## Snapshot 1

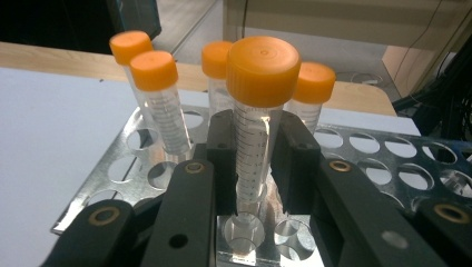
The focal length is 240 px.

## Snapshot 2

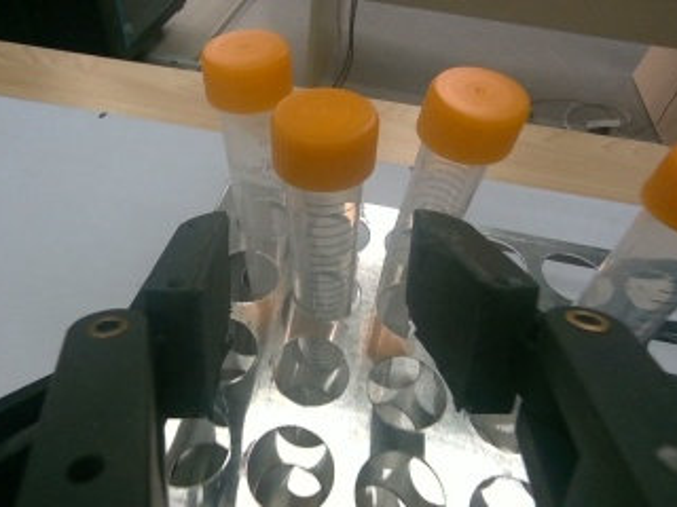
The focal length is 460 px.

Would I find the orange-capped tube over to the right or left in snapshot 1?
Right.

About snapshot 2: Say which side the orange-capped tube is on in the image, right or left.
Right.

